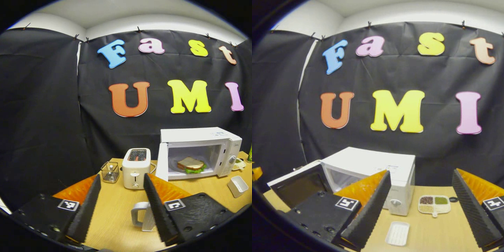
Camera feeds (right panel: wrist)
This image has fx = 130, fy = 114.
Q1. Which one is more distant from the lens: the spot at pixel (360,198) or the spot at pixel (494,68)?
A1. The spot at pixel (494,68)

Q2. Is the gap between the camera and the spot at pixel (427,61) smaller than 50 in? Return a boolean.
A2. True

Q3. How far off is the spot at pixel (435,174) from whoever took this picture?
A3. 29.1 in

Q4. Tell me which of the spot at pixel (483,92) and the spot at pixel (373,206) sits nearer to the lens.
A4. The spot at pixel (373,206)

